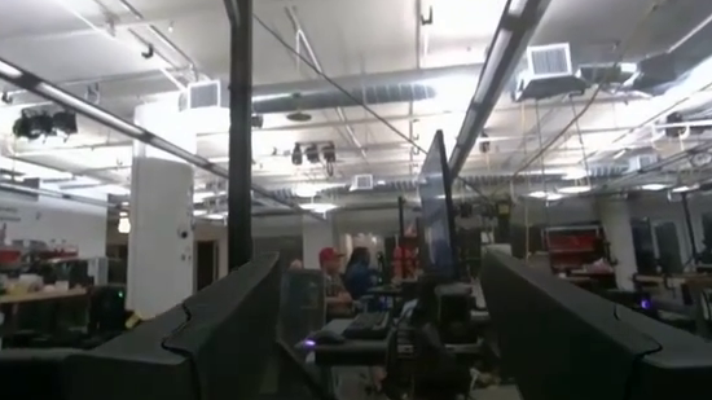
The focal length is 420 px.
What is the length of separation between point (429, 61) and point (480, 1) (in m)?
0.763

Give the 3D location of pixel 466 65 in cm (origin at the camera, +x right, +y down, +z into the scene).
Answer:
(97.1, -118.8, 368.9)

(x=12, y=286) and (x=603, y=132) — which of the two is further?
(x=603, y=132)

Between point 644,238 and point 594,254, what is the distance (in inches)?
23.56

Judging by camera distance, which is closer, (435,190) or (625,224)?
(435,190)

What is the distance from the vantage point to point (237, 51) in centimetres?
87.0

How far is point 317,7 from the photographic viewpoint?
305.9cm

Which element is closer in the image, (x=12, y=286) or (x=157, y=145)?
(x=12, y=286)

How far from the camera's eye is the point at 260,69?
3.663m

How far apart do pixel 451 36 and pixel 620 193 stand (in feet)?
10.094

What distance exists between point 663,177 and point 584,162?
92.8 centimetres

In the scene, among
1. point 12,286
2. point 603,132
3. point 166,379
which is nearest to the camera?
point 166,379

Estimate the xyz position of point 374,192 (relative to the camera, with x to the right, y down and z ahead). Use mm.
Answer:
(220, -95, 5055)

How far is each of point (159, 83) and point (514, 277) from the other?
4.343 metres

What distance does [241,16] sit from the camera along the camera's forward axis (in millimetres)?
874

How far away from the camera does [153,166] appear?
393.3 centimetres

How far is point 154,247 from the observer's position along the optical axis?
12.380ft

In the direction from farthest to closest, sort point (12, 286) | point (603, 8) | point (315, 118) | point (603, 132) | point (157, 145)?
point (603, 132) → point (315, 118) → point (157, 145) → point (603, 8) → point (12, 286)

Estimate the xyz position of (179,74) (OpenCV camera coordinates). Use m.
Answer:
(-1.626, -1.153, 3.754)

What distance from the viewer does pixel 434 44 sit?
356.7cm

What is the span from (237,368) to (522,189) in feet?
18.137

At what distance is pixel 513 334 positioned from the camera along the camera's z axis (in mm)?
91

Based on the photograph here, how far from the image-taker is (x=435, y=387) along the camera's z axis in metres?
0.723
